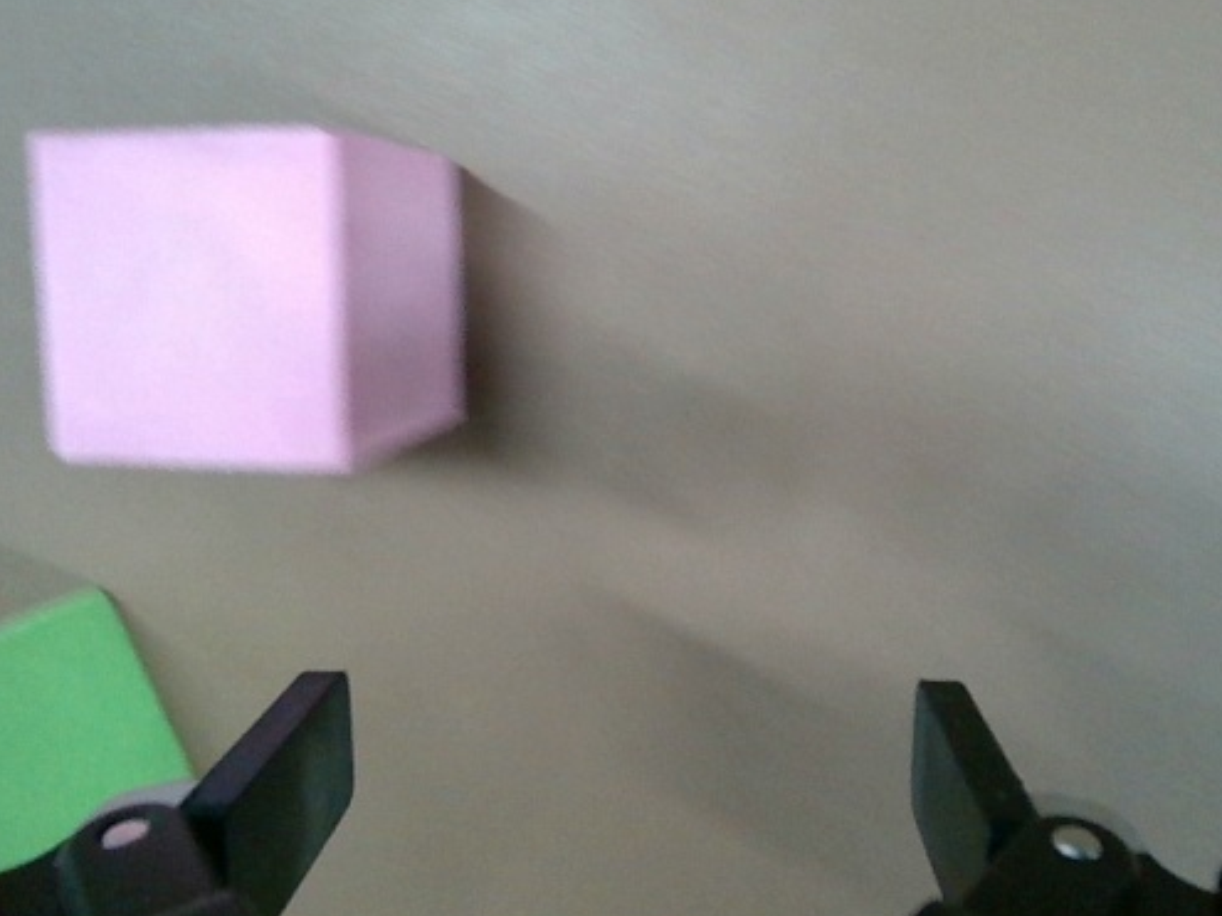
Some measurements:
(1) Tell me if the purple block is wider than 5 inches. Answer yes or no.
Solution: no
(2) How far into the scene is the purple block, counting from the camera? Roughly is fine.
Solution: The camera depth at the purple block is 7 inches.
